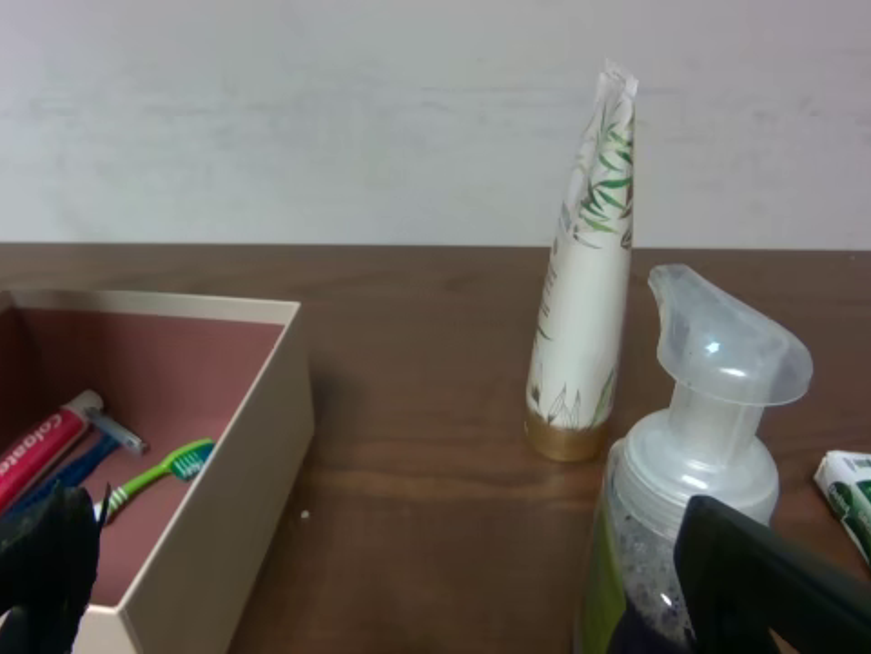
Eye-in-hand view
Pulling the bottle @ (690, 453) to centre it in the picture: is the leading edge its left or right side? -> left
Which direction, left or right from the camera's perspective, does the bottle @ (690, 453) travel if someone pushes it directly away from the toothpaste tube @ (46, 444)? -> right
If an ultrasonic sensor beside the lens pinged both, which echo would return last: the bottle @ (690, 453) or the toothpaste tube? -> the toothpaste tube
